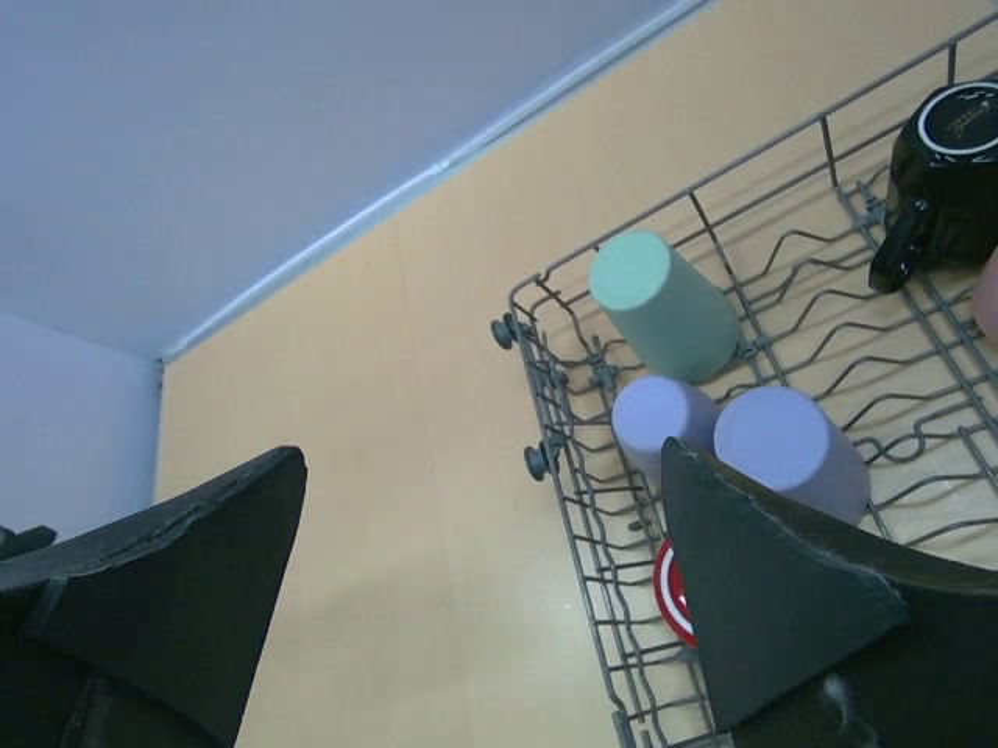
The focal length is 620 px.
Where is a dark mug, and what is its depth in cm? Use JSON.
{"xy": [951, 156], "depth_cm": 34.3}
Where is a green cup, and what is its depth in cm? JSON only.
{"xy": [663, 304], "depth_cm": 41.1}
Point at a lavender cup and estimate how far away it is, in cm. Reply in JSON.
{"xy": [788, 449], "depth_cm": 32.8}
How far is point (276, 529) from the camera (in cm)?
13.4
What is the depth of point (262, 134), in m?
0.70
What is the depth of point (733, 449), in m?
0.34
